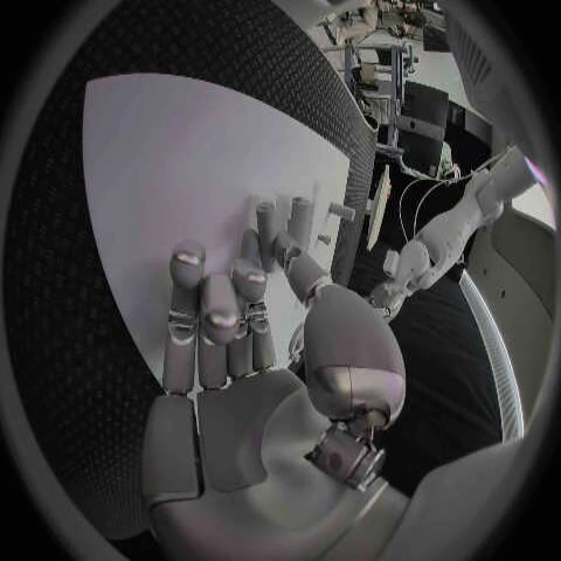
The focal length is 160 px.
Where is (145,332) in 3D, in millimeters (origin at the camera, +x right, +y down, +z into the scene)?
(-95, 30, 88)

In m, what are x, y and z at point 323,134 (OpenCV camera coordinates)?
(0.068, -0.172, 0.189)

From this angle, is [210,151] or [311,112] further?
[311,112]

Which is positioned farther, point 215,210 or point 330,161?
point 330,161

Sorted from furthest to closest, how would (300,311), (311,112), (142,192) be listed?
(300,311), (311,112), (142,192)

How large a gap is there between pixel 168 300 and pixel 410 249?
1.669 feet

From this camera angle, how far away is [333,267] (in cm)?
41.2

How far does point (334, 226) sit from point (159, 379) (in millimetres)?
359

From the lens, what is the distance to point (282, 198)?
0.162 metres

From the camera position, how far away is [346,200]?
34.7 cm

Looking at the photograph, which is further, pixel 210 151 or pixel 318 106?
pixel 318 106

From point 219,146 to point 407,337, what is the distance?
1.880 m

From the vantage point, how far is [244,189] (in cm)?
12.2

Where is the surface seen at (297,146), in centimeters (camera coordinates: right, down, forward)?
(2.3, -12.1, 15.4)

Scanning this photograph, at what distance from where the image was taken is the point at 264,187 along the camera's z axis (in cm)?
13.8

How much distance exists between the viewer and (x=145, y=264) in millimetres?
78

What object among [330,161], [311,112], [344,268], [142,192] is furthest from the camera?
[344,268]

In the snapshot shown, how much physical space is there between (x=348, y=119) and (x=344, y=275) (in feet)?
1.415

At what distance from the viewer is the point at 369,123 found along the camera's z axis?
34.3cm

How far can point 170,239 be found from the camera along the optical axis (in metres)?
0.088

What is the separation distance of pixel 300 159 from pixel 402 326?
1754mm

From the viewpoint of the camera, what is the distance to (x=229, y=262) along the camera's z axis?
13.5 cm

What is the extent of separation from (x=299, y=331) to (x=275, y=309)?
13.5 centimetres
